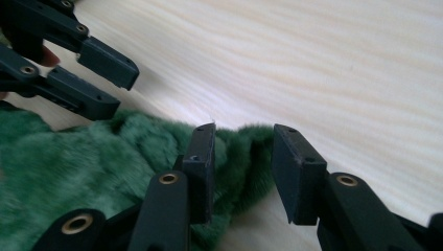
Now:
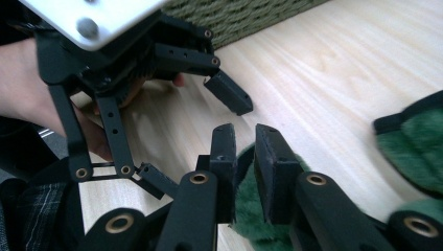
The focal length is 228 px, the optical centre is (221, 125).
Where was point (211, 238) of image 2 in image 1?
on the gripper
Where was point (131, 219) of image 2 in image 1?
on the gripper
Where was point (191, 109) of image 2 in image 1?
out of view
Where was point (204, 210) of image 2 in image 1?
on the gripper
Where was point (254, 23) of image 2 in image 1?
out of view
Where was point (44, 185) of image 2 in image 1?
out of view
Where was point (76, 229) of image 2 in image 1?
out of view
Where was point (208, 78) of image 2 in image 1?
moved
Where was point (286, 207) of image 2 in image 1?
on the gripper
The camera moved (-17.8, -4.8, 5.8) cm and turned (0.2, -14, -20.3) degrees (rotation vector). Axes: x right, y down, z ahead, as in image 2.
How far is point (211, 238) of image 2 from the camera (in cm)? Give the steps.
Match in image 1: it moves with the camera, so can't triangulate
Estimated depth ~ 4.7 cm
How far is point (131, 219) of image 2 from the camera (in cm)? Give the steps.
Match in image 1: it moves with the camera, so can't triangulate
Estimated depth ~ 5.5 cm
